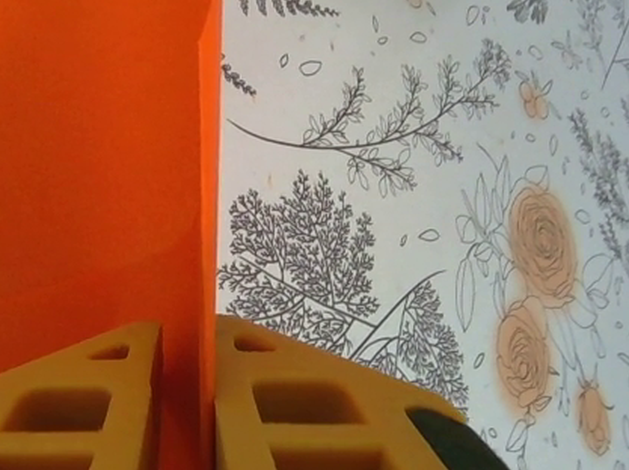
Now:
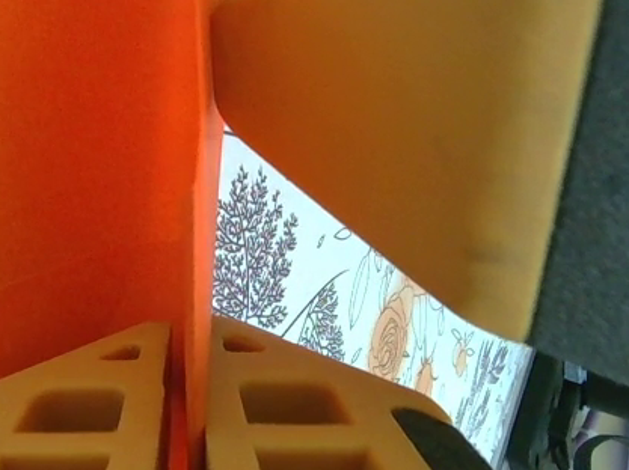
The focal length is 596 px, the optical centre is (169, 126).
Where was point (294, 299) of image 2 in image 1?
[385, 291]
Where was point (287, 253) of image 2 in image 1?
[366, 248]
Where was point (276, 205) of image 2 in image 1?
[344, 204]
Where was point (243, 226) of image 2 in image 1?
[313, 221]
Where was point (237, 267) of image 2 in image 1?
[314, 256]
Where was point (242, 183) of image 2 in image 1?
[303, 183]
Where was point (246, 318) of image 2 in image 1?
[331, 304]
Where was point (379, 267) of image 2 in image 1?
[486, 272]
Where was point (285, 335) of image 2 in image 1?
[382, 325]
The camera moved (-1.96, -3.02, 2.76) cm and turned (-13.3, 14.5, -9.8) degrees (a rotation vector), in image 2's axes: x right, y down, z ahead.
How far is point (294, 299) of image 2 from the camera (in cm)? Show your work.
Match in image 1: (385, 291)
Lens distortion: small
Without the rotation = (385, 291) rotated by (13.3, -14.5, 9.8) degrees = (204, 163)
Shift in y = 163 - 299 = -136 px
Pixels from centre = 163 - 126 = 37 px
Depth = (focal length * move down - pixels from centre * move ahead) / shift = (596 * (-3.02) - 37 * 2.76) / (-136) = (-1799.92 - 102.12) / (-136) = -1902.04 / (-136) = 14.0 cm
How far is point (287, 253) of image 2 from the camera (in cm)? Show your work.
Match in image 1: (366, 248)
Lens distortion: small
Without the rotation = (366, 248) rotated by (13.3, -14.5, 9.8) degrees = (196, 123)
Shift in y = 123 - 253 = -130 px
Pixels from centre = 123 - 126 = -3 px
Depth = (focal length * move down - pixels from centre * move ahead) / shift = (596 * (-3.02) - (-3) * 2.76) / (-130) = (-1799.92 - (-8.28)) / (-130) = -1791.64 / (-130) = 13.8 cm
